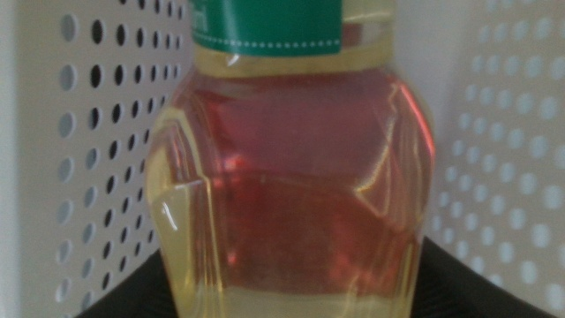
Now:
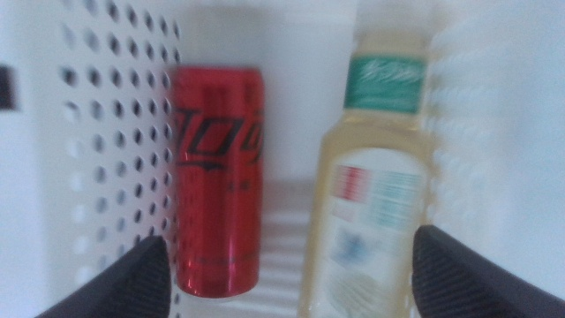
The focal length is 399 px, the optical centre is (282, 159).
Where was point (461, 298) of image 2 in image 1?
on the gripper
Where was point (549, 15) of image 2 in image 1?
out of view
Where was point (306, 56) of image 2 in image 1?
out of view
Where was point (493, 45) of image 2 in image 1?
out of view
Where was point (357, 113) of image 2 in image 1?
moved
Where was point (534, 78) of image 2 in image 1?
out of view
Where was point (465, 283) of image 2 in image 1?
on the gripper
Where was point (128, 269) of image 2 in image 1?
on the gripper
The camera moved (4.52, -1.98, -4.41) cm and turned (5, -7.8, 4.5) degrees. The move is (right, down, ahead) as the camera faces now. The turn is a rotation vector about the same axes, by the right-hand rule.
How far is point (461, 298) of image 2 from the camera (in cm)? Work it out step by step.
Same point in image 1: it moves with the camera, so can't triangulate
Estimated depth ≈ 9.2 cm
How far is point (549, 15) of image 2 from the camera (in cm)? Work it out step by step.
Same point in image 1: out of view, so can't triangulate
Estimated depth ≈ 25.2 cm
